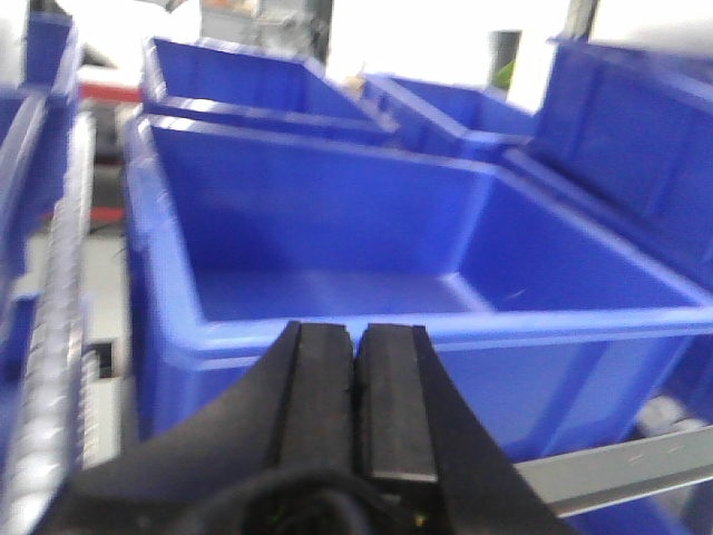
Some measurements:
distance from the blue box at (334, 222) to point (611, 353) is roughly 34.3 centimeters
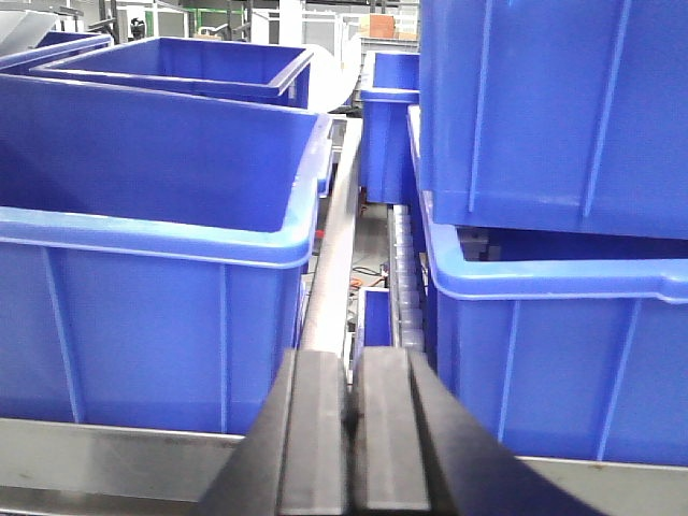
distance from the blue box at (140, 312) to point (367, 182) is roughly 51.8 centimeters
